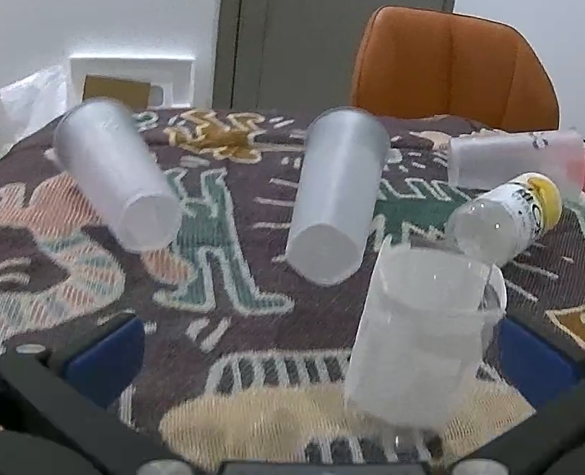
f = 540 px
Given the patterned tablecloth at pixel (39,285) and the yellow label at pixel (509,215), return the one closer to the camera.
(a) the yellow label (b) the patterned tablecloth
b

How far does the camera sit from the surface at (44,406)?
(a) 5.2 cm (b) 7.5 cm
b

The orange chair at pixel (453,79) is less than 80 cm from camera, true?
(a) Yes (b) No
b

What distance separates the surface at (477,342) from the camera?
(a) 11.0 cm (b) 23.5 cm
b

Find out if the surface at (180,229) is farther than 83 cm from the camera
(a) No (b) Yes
a

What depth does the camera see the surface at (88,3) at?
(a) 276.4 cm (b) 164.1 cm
b

